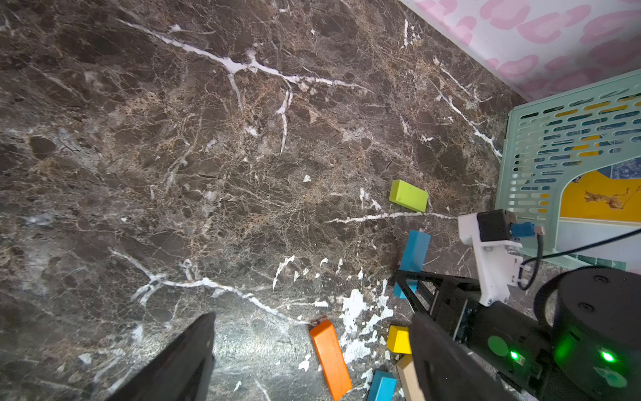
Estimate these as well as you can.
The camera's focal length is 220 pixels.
How far are the gripper fingertips from the lime-green block located at <410, 196>? (in millimetres)
Answer:
281mm
Along the gripper frame's vertical axis, how far is the orange block located at <324, 333> from where the gripper points? (in millimetres)
Answer:
176mm down
wrist camera: gripper needs up or down to point at the placed blue block located at <384, 382>?
Answer:
down
Along the line the hand is pointing, how far ahead of the fingertips does the orange block located at <324, 333> lie? (in millimetres)
Answer:
118mm
What left-right shift would put the TCP in line with the orange block located at <324, 333>? (in millimetres)
Answer:
13mm right
Is the target, the placed blue block located at <384, 382>, left or right of where the fingers are?
Answer:
right
